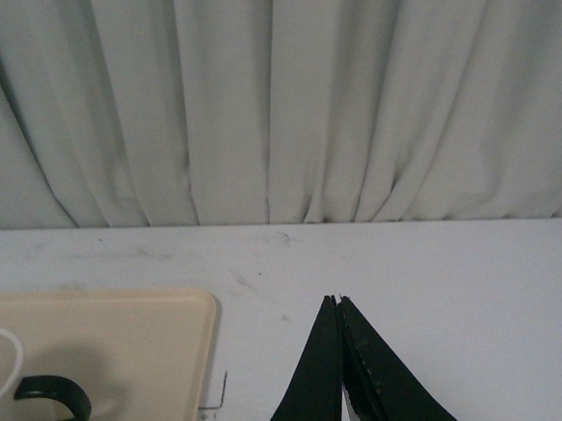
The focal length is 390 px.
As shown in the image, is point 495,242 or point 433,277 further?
point 495,242

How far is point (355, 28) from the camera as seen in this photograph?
41.2 cm

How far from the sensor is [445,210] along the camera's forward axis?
21.87 inches

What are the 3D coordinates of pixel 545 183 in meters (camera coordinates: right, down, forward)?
(0.367, -0.038, 0.521)

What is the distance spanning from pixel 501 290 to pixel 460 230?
0.401 feet

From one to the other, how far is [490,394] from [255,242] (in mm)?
318

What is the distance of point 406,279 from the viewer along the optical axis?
1.512ft

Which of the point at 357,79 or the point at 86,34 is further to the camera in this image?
the point at 357,79

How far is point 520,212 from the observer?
0.560 metres

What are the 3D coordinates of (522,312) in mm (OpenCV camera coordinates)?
(269, 114, 415)

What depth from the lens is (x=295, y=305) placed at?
428 mm

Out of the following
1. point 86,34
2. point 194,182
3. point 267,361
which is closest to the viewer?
point 267,361

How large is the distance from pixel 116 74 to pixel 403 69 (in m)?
0.306

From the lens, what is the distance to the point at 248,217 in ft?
1.807

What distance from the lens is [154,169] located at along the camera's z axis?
0.483 meters

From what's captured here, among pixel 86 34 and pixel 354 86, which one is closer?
pixel 86 34

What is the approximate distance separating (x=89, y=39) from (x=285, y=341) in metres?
0.368

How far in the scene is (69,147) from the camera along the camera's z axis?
1.548ft

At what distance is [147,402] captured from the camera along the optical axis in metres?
0.332

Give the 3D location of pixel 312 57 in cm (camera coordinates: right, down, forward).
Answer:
(3.3, -16.0, 40.2)

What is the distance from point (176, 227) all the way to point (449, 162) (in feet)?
1.267

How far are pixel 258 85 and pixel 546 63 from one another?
1.055 ft

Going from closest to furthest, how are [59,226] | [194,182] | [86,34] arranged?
[86,34] < [194,182] < [59,226]
